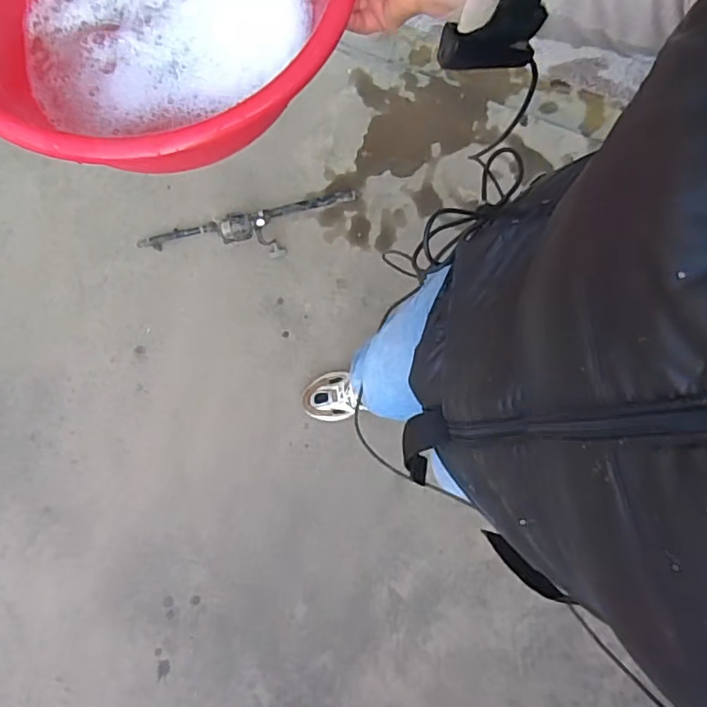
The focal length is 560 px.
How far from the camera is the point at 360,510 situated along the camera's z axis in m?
1.291

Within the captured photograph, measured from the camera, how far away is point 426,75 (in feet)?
4.553

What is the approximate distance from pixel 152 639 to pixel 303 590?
0.338 metres

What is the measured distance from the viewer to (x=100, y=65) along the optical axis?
1.573ft

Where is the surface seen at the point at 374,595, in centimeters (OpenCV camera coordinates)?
(2.9, 50.4, 128.7)

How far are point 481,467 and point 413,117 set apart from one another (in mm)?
1239

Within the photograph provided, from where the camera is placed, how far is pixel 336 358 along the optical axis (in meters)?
1.307

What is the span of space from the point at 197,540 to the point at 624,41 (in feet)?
3.895

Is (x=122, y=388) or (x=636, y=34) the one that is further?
(x=122, y=388)

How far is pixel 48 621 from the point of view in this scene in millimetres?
1199

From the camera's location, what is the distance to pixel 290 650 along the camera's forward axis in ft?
4.140

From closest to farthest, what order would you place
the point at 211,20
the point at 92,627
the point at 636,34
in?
the point at 636,34 < the point at 211,20 < the point at 92,627

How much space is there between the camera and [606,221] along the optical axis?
0.705 feet

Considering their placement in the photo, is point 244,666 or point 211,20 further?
point 244,666

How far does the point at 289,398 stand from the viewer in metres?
1.295

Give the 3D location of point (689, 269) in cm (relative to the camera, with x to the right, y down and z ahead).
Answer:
(9.9, -2.7, 18.0)

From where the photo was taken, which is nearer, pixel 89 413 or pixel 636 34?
pixel 636 34

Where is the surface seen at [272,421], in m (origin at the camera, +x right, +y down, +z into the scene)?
(-0.195, 0.149, 1.292)

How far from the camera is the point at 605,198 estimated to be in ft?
0.717

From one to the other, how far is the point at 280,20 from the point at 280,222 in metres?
0.839

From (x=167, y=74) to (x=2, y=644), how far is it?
1.255 m

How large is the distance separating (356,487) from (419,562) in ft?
0.659

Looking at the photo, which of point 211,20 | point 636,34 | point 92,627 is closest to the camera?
point 636,34
